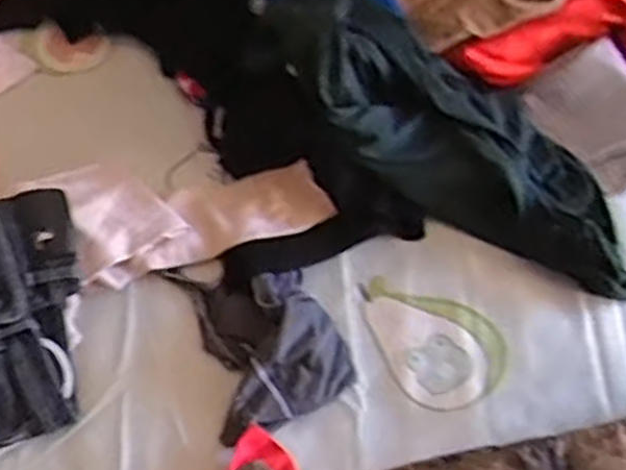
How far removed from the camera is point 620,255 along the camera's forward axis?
1108 millimetres

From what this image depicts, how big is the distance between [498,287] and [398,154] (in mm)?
201

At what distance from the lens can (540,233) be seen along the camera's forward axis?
106.6 cm

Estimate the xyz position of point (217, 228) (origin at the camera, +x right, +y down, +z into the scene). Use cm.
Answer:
(-12.5, -0.7, 105.1)

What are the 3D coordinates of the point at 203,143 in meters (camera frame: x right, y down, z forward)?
(-0.153, -0.124, 1.135)

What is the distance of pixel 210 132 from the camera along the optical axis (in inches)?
45.22

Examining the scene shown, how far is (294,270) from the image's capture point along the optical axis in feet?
3.325

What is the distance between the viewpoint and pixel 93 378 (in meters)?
0.899

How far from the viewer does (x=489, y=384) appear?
982 mm

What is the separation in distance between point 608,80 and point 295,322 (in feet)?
1.682

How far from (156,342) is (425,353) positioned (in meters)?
0.319

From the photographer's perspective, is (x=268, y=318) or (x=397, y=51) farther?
(x=397, y=51)

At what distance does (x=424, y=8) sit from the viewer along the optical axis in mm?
1127

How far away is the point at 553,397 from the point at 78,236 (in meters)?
0.570

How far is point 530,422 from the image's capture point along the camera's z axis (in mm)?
948

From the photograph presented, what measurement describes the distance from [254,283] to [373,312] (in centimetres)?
15.0

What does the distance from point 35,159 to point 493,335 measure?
646 mm

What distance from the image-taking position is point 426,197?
107.5 cm

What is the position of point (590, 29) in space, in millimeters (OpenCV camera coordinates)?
(331, -247, 1150)
